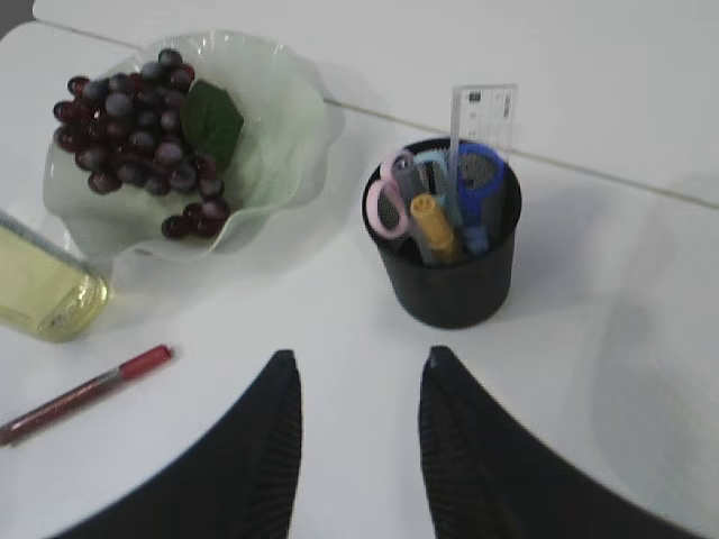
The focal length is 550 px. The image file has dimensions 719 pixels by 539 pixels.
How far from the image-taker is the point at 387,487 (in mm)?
323

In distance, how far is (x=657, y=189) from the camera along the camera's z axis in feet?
1.227

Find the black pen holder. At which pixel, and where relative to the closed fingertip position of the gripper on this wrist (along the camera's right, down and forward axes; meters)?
[449, 270], offset (0.044, -0.015, 0.149)

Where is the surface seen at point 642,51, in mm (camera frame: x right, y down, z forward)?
(217, -153, 430)

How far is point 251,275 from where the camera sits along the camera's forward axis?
40.7cm

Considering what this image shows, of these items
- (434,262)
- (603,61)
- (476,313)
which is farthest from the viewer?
(603,61)

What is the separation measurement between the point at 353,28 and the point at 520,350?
1.081 feet

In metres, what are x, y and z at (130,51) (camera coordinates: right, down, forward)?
(-0.230, -0.196, 0.553)

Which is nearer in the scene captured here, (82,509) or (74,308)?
(82,509)

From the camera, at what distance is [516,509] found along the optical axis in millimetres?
64

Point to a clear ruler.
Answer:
(482, 113)

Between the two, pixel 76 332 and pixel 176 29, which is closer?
pixel 76 332

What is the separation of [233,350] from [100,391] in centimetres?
9.6

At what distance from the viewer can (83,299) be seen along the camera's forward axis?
1.339ft

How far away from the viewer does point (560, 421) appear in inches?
12.58

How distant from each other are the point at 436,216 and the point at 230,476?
7.66 inches

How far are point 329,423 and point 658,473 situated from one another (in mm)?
186

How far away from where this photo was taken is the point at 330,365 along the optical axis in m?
0.363

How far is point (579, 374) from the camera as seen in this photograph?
1.078ft
